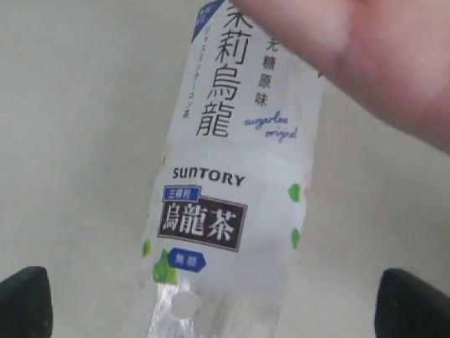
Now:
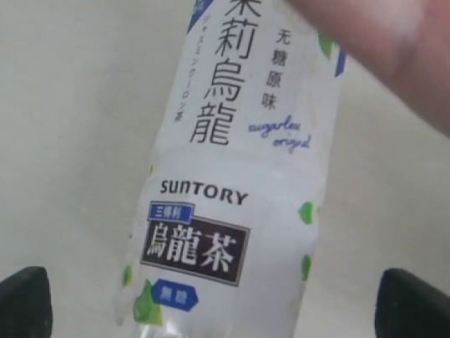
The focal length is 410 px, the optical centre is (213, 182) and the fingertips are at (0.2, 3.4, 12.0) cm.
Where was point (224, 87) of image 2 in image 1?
[223, 88]
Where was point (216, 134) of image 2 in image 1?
[218, 128]
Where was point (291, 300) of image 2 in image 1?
[283, 264]
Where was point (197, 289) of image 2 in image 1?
[205, 254]
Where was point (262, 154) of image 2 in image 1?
[256, 144]
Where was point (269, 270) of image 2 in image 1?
[263, 239]
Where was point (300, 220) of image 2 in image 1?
[289, 198]
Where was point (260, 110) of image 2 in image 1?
[254, 107]
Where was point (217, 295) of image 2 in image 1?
[221, 259]
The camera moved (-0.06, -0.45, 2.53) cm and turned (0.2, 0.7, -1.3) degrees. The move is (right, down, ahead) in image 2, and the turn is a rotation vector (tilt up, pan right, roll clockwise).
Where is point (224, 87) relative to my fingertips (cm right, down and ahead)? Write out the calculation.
In image 1: (223, 88)
Lens distortion: small
Without the rotation = (223, 88) rotated by (-0.2, -0.7, 1.3) degrees = (220, 90)
Parallax in x = 220 − 224 = -4 px, too small to triangulate
Estimated depth ≈ 13.0 cm
Right of the camera = (x − centre x) × depth / focal length = (224 − 213) × 13.0 / 410 = 0.3 cm
Down from the camera = (y − centre y) × depth / focal length = (87 − 182) × 13.0 / 410 = -3.0 cm
From the fingertips = (right, down, depth) − fingertips = (0.3, -3.0, 13.0) − (0.2, 3.4, 12.0) = (0.1, -6.4, 1.0) cm
Between the fingers? no
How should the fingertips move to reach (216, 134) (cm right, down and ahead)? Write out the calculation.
In image 1: (218, 128)
Lens distortion: small
Without the rotation = (218, 128) rotated by (-0.2, -0.7, 1.3) degrees = (214, 130)
Parallax in y = 130 − 134 = -4 px, too small to triangulate
Estimated depth ≈ 12.5 cm
Right of the camera = (x − centre x) × depth / focal length = (216 − 213) × 12.5 / 410 = 0.1 cm
Down from the camera = (y − centre y) × depth / focal length = (134 − 182) × 12.5 / 410 = -1.5 cm
From the fingertips = (right, down, depth) − fingertips = (0.1, -1.5, 12.5) − (0.2, 3.4, 12.0) = (-0.1, -4.9, 0.5) cm
Between the fingers? no
